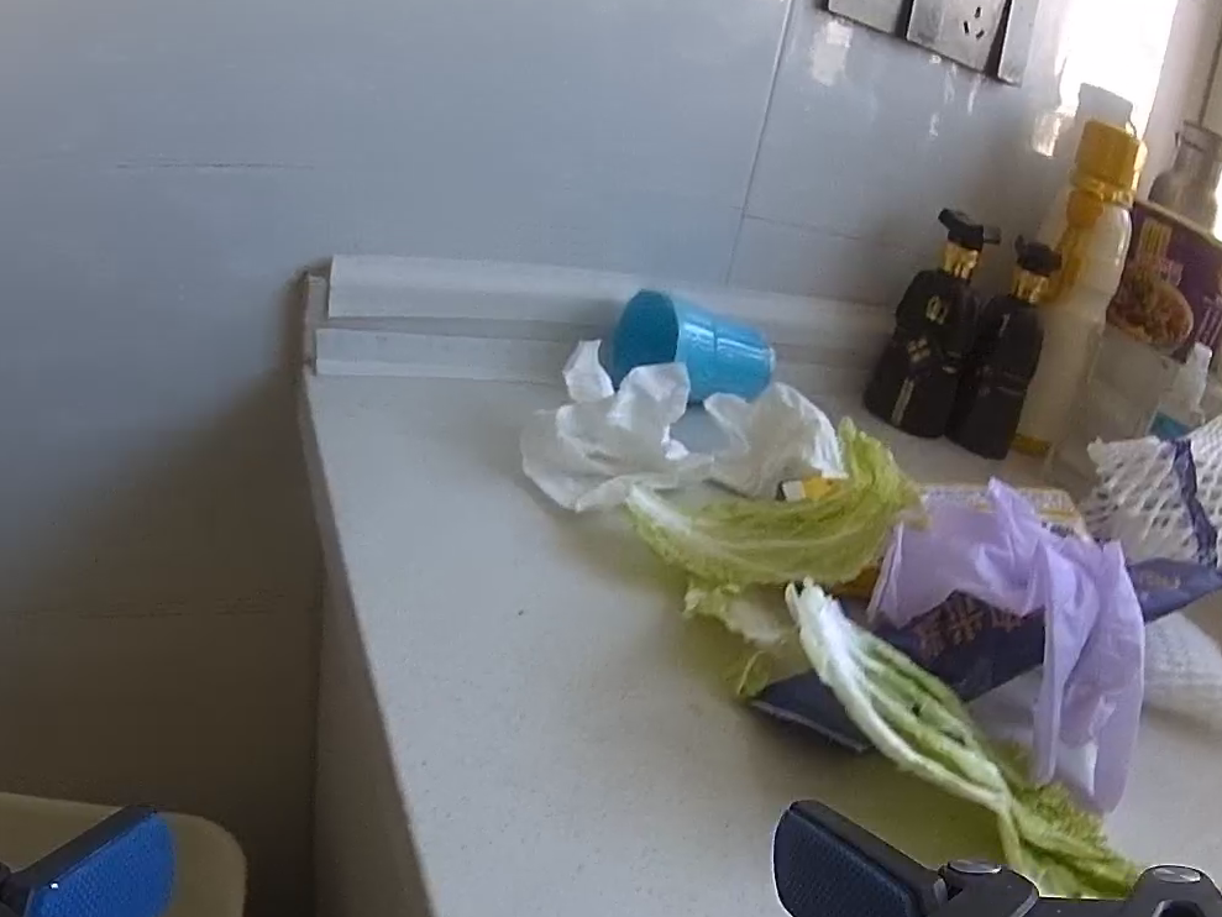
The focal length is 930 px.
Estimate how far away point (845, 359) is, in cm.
56.4
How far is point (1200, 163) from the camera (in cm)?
46.6
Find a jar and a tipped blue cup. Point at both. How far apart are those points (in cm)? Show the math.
Jar: pixel (1195, 178), depth ~ 47.4 cm
Tipped blue cup: pixel (681, 341), depth ~ 46.0 cm
Gap in the image plane ~ 45.1 cm
Depth gap = 47.4 - 46.0 = 1.4 cm
Distance = sqrt(gap in the image plane**2 + depth gap**2) = sqrt(45.1**2 + 1.4**2) = 45.1 cm
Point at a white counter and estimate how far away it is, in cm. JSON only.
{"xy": [596, 789], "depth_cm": 27.0}
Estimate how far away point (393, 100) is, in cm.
41.7
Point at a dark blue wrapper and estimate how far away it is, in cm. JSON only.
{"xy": [969, 654], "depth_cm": 29.7}
